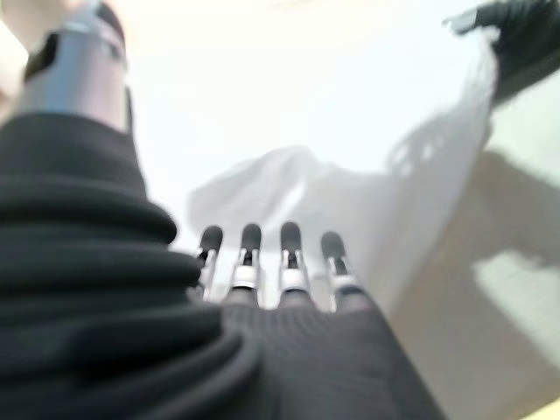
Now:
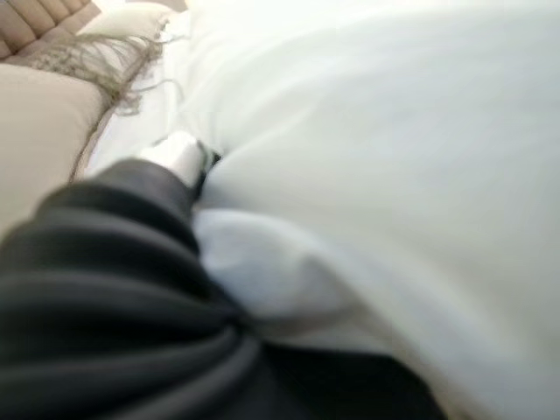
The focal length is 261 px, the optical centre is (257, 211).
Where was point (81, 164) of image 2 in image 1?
out of view
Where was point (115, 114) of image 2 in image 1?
out of view
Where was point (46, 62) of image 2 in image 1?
out of view
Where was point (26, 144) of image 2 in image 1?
out of view
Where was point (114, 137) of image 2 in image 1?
out of view
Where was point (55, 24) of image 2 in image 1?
out of view
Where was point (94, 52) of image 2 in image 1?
out of view
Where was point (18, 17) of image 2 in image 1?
out of view
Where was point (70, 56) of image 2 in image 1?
out of view
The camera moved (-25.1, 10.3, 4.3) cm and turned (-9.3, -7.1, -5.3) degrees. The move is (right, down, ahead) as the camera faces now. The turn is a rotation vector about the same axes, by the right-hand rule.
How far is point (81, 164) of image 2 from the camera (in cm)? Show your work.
In image 1: out of view, so can't triangulate
Depth ≈ 60.8 cm
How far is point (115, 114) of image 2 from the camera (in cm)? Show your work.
In image 1: out of view, so can't triangulate
Depth ≈ 75.0 cm
